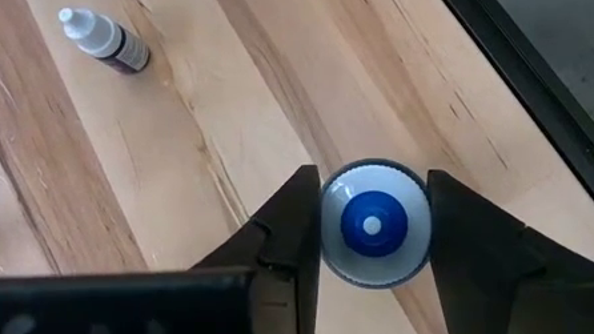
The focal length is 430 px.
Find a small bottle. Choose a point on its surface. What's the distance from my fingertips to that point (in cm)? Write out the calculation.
Where the fingertips would meet: pixel (387, 193), depth ≈ 11.0 cm
Small bottle: pixel (99, 35), depth ≈ 18.5 cm
Ahead = object depth − fingertip depth = 18.5 − 11.0 = 7.5 cm
Right of the fingertips ≈ -11.7 cm
Down from the fingertips ≈ -5.5 cm
Total distance = √(ahead² + right² + down²) = √(7.5² + (-11.7)² + (-5.5)²) = 14.9 cm
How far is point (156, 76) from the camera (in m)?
0.21
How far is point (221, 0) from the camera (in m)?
0.22
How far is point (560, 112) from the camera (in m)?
0.20
